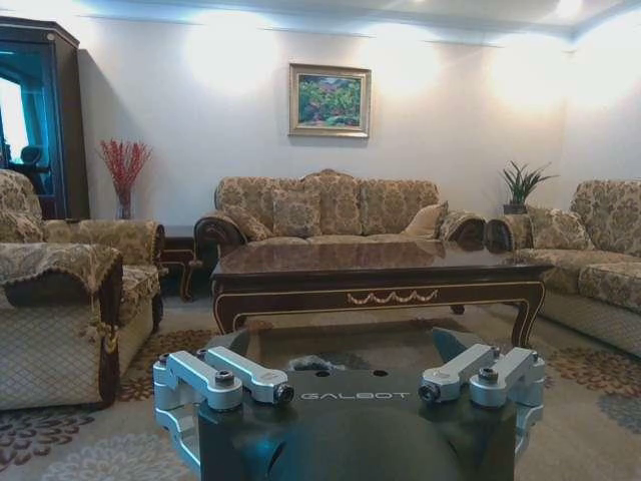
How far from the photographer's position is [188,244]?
9.722 ft

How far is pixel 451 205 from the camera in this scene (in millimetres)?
4146

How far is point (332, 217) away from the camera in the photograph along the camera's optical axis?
3622mm

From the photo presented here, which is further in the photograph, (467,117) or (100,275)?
(467,117)

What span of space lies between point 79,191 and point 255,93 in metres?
1.777

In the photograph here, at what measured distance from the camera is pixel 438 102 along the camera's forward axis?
3.995m

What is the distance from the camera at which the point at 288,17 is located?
362.9 centimetres

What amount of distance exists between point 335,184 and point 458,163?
1417 mm

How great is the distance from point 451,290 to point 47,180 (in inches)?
125.86

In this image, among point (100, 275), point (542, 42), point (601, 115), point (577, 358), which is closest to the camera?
point (100, 275)

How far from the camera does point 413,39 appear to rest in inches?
152.08

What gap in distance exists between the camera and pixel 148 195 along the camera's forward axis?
363.0cm

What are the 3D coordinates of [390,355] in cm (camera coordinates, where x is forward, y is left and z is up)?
(213.0, -36.6, -59.1)

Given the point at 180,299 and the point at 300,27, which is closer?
the point at 180,299

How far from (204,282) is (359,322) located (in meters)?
1.308

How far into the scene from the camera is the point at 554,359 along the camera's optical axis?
207.7 cm

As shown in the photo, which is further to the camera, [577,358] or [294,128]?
[294,128]

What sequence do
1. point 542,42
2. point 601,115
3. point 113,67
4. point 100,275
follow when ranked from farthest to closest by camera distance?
point 542,42 > point 601,115 > point 113,67 > point 100,275

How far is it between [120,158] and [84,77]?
791 millimetres

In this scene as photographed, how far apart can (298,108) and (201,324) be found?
7.350ft

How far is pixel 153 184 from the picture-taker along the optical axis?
362.7cm

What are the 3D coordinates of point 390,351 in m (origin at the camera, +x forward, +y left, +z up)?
(2.190, -0.376, -0.585)

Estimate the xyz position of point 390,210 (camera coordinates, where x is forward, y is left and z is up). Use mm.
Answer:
(3695, -633, 326)
